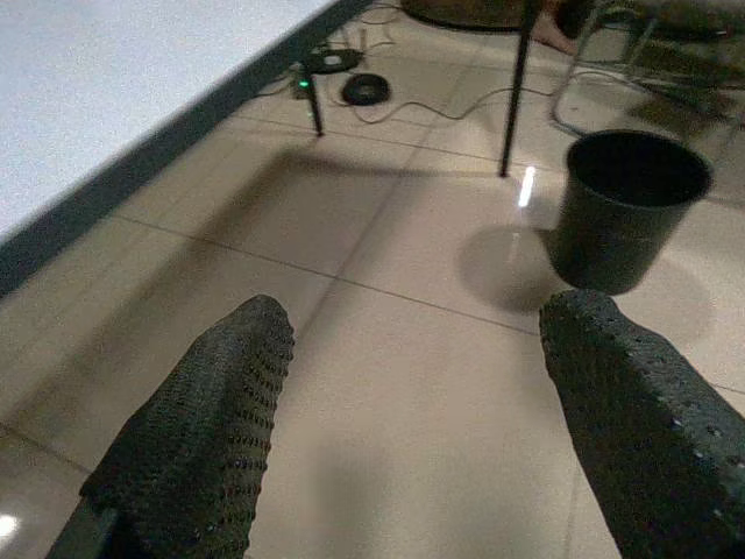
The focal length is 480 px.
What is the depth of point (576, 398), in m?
0.085
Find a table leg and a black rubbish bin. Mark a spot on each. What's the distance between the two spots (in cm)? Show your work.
Table leg: at (529, 23), depth ≈ 97.0 cm
Black rubbish bin: at (655, 171), depth ≈ 95.6 cm
Gap in the image plane ≈ 39.7 cm
Depth gap = 97.0 − 95.6 = 1.4 cm
Total distance = √(gap in the image plane² + depth gap²) = √(39.7² + 1.4²) = 39.7 cm
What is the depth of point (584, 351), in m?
0.082
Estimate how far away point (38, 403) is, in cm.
92.8
